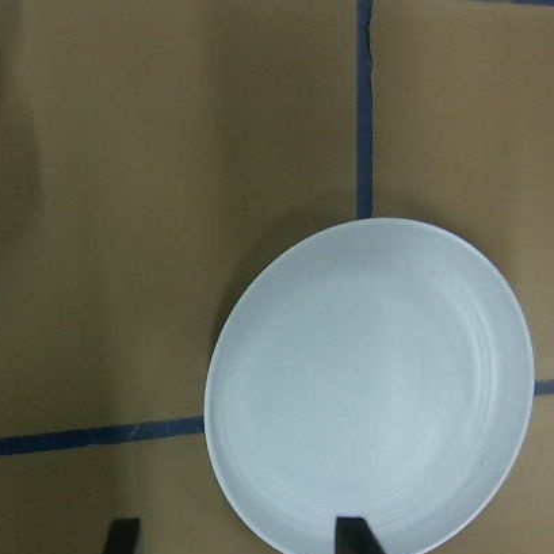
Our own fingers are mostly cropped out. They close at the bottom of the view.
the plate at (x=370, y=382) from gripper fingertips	0.23 m
